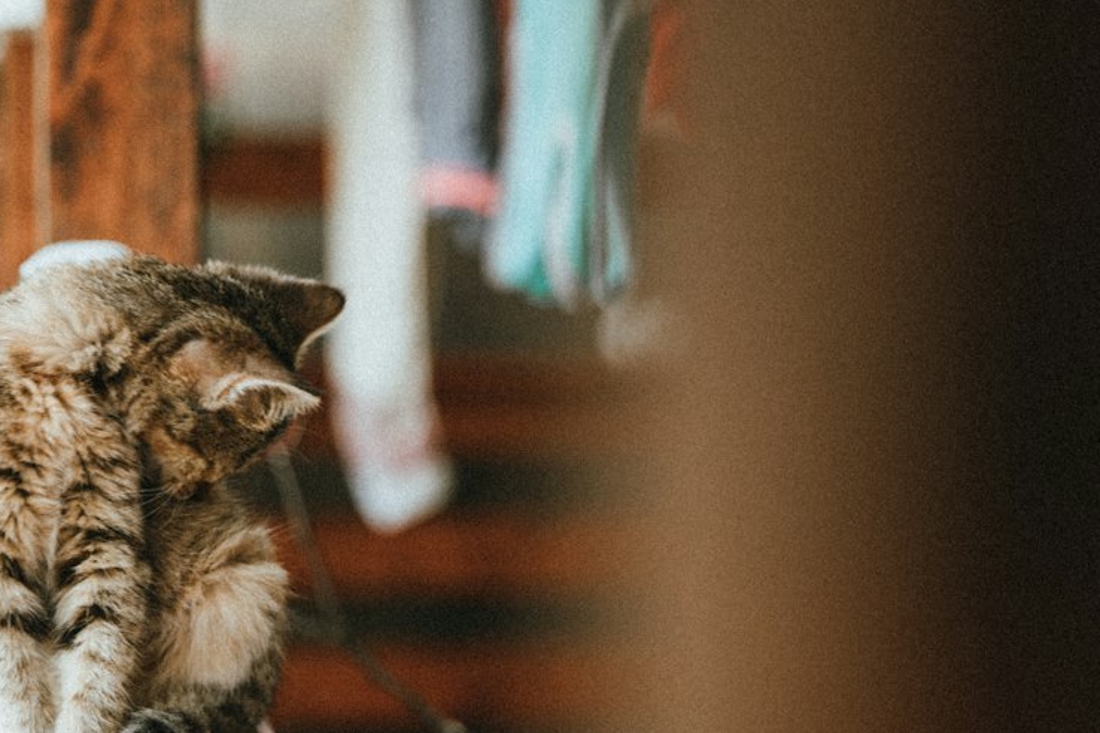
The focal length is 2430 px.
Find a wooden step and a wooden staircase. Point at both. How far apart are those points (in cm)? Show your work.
Wooden step: pixel (482, 554), depth ~ 290.7 cm
Wooden staircase: pixel (509, 672), depth ~ 291.0 cm
Offset in the image plane ~ 14.6 cm
Depth offset = 291.0 - 290.7 = 0.3 cm
Distance = sqrt(offset in the image plane**2 + depth offset**2) = sqrt(14.6**2 + 0.3**2) = 14.6 cm
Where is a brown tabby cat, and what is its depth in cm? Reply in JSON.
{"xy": [111, 514], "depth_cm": 100.2}
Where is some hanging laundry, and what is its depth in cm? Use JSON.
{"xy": [365, 131], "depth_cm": 200.7}
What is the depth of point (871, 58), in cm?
66.8
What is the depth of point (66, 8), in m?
1.174
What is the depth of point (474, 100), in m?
1.664
